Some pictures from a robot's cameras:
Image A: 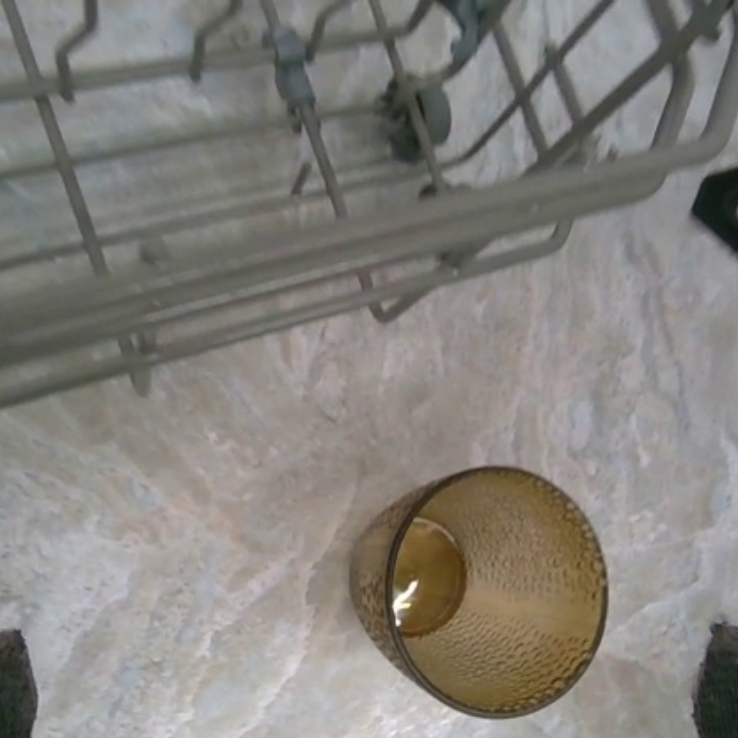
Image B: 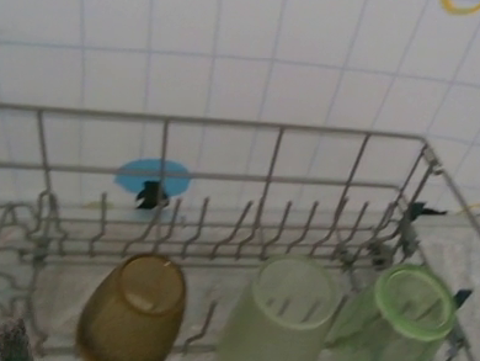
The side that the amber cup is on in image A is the right.
